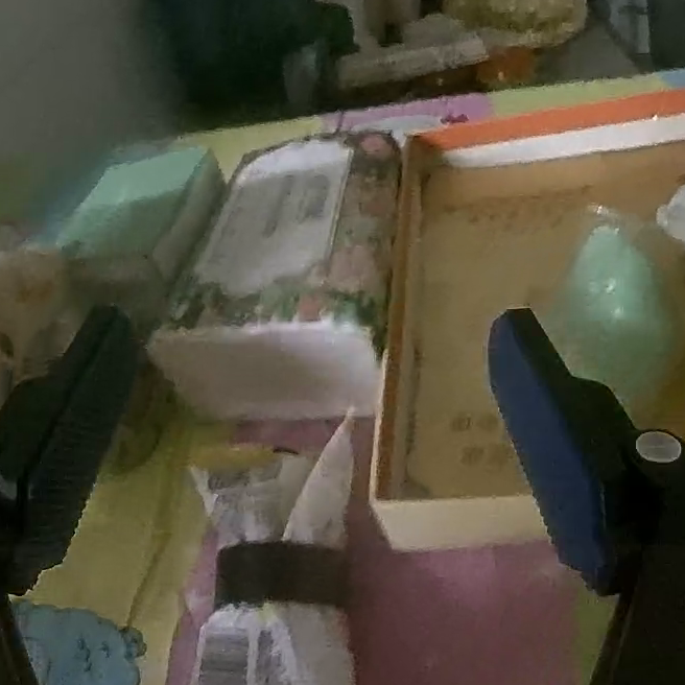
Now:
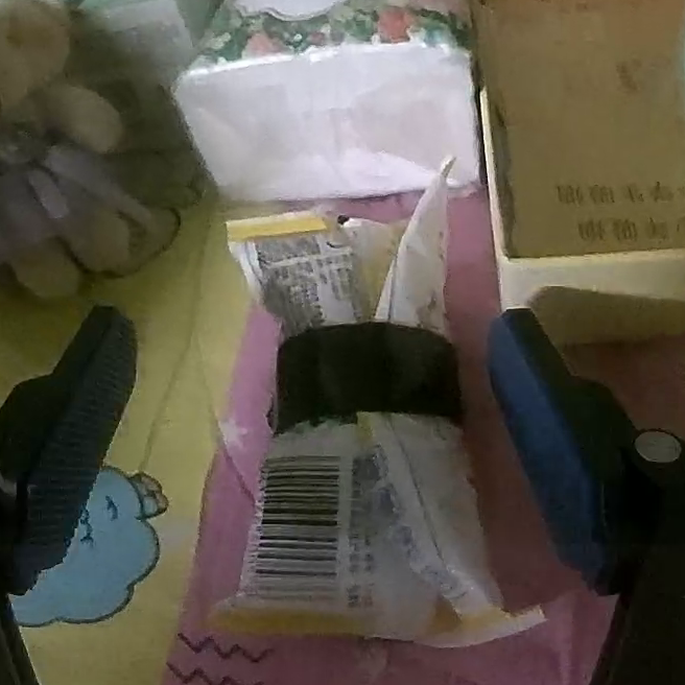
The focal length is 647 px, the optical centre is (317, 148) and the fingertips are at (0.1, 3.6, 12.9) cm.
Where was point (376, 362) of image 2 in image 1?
[280, 568]
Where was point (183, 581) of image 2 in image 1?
out of view
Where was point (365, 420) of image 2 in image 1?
[269, 606]
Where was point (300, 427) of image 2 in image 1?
[227, 608]
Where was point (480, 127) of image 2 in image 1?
[380, 384]
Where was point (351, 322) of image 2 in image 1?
[265, 540]
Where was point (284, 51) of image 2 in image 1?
[227, 325]
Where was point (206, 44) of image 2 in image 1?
[170, 310]
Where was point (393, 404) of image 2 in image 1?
[290, 596]
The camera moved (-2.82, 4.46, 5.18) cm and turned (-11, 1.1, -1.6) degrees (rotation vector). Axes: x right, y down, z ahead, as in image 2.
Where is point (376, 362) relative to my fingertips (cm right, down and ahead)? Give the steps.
Match in image 1: (280, 568)
Lens distortion: too large to triangulate
Estimated depth: about 12.1 cm
Right of the camera: about 1.2 cm
Down from the camera: about 4.2 cm
Offset = (right, down, depth) - fingertips = (1.2, 4.2, 12.1) - (0.1, 3.6, 12.9) = (1.1, 0.6, -0.8) cm
Between the fingers? yes
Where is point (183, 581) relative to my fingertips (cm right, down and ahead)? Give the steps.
Match in image 1: out of view, so can't triangulate
Estimated depth: about 11.8 cm
Right of the camera: about -3.0 cm
Down from the camera: about 9.6 cm
Offset = (right, down, depth) - fingertips = (-3.0, 9.6, 11.8) - (0.1, 3.6, 12.9) = (-3.1, 6.0, -1.1) cm
Between the fingers? no
